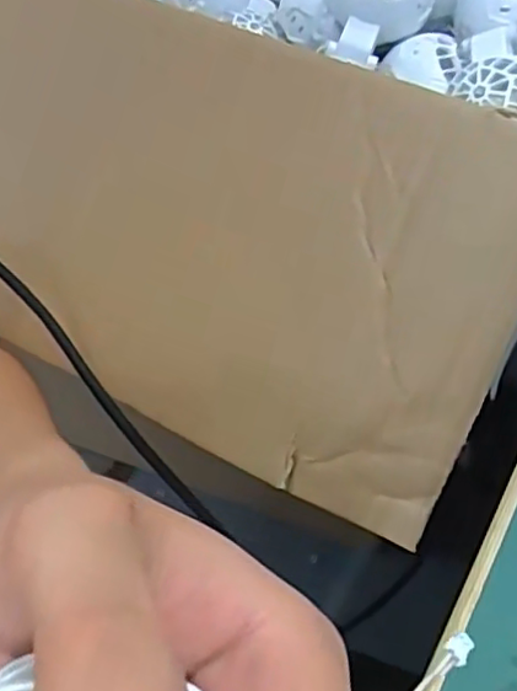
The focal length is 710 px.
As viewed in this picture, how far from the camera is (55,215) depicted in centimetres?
50.1

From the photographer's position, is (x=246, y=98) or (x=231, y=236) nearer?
(x=246, y=98)

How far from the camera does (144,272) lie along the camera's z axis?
51.4cm

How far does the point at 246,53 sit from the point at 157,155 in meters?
0.116

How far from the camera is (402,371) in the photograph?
31.4cm

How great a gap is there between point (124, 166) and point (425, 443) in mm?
265

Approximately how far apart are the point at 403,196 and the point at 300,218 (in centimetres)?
12.8

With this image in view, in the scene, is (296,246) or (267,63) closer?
(267,63)

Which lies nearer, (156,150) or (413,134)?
(413,134)

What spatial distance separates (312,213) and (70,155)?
0.163m

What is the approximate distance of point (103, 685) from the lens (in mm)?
110

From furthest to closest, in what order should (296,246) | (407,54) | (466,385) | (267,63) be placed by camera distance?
(296,246)
(407,54)
(267,63)
(466,385)

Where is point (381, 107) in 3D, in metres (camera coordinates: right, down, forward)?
(0.059, -0.114, 0.332)

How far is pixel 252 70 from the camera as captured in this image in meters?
0.344

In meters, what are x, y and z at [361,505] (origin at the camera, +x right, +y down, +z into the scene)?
(0.046, 0.070, 0.321)

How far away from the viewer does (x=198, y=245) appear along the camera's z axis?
0.483 m

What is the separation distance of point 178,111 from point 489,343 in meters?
0.219

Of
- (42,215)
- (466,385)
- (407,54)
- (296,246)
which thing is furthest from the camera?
(42,215)

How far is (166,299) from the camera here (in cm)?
52.5

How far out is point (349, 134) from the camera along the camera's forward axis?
36.1 cm

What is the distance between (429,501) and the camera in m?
0.314

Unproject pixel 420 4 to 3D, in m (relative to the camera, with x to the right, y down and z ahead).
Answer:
(0.091, -0.192, 0.383)

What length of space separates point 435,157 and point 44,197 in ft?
0.954
